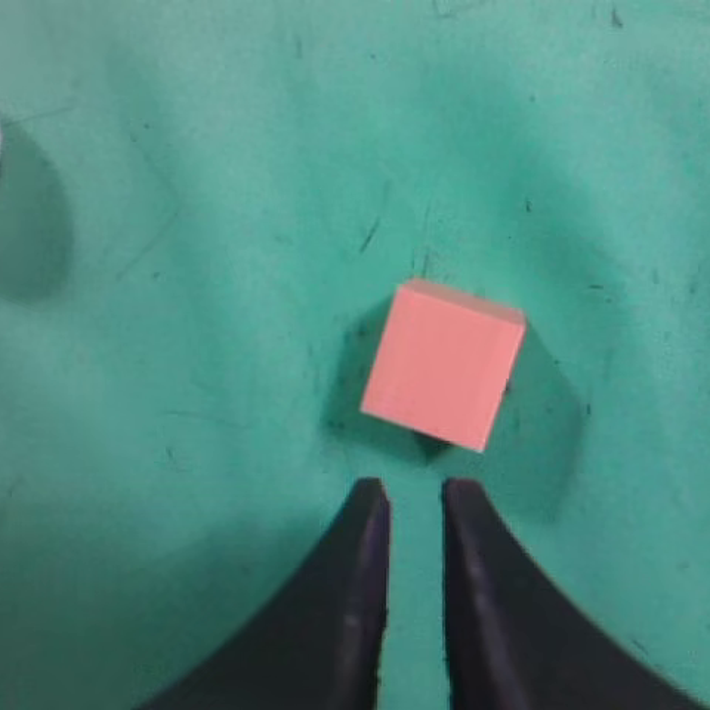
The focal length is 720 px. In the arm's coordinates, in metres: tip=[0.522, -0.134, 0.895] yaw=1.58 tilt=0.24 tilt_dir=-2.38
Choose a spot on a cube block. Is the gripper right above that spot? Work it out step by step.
Cube block: at (443, 363)
Where the gripper would land: (438, 392)
Gap right in the image ≈ 0.001 m
Gap up in the image ≈ 0.007 m
Image right, in the arm's axes = (cos(yaw), sin(yaw)) = (cos(1.58), sin(1.58)) = (-0.009, 1.000)
Image up, in the arm's axes = (-sin(yaw), cos(yaw)) = (-1.000, -0.009)
Move = gap right × image right + gap up × image up = 0.001 × (-0.009, 1.000) + 0.007 × (-1.000, -0.009) = (-0.007, 0.001) m
Goal = tip + move = (0.522, -0.134) + (-0.007, 0.001) = (0.515, -0.133) m
Length of the move = √((-0.007)² + 0.001²) = 0.007 m
Lined up (within 0.02 m)? 0.007 < 0.02, so yes
